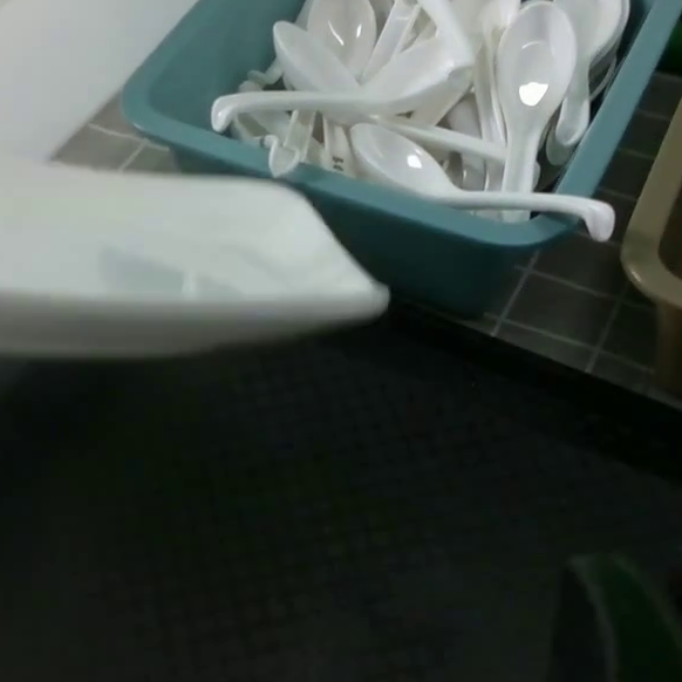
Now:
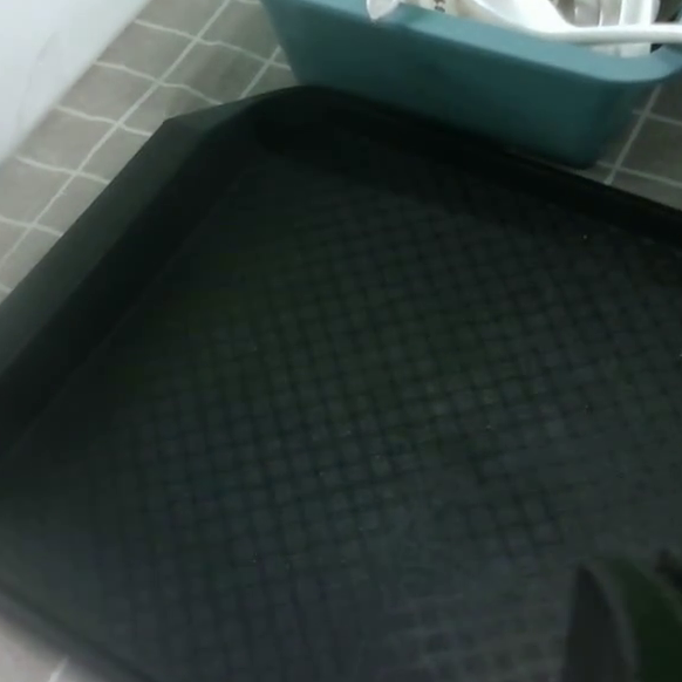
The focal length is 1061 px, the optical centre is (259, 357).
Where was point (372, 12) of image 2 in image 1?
[273, 170]
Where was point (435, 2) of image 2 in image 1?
[334, 162]
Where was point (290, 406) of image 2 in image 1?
[188, 545]
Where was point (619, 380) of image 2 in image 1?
[505, 525]
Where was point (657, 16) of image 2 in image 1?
[537, 184]
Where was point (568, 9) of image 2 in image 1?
[457, 173]
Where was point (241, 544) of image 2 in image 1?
out of view
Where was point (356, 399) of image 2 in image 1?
[254, 539]
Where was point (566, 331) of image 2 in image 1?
[456, 475]
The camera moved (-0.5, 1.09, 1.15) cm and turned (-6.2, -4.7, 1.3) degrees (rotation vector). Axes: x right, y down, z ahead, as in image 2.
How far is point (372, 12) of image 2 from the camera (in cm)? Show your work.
In image 1: (273, 170)
Lens distortion: small
Corrected for the turn = (273, 170) rotated by (6.2, 4.7, -1.3) degrees = (356, 46)
Shift in y = 46 - 12 = 34 px
Pixels from centre = 46 - 357 = -311 px
Depth = (focal length * move down - pixels from centre * move ahead) / shift = (1061 * 1.09 - (-311) * 1.15) / 34 = (1156.49 - (-357.65)) / 34 = 1514.14 / 34 = 44.5 cm
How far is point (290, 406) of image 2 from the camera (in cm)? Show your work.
In image 1: (188, 545)
Lens distortion: small
Corrected for the turn = (188, 545) rotated by (6.2, 4.7, -1.3) degrees = (279, 429)
Shift in y = 429 - 406 = 23 px
Pixels from centre = 429 - 357 = 72 px
Depth = (focal length * move down - pixels from centre * move ahead) / shift = (1061 * 1.09 - 72 * 1.15) / 23 = (1156.49 - 82.8) / 23 = 1073.69 / 23 = 46.7 cm
